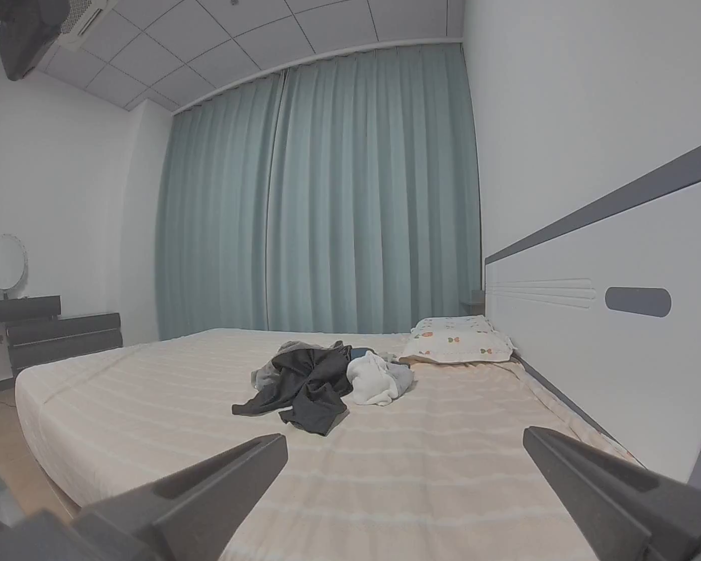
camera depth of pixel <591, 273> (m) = 0.370
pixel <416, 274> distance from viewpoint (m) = 1.858
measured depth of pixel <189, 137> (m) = 2.632
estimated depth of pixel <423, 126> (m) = 1.841
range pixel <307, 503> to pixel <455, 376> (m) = 0.597
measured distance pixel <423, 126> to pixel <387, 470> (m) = 2.187
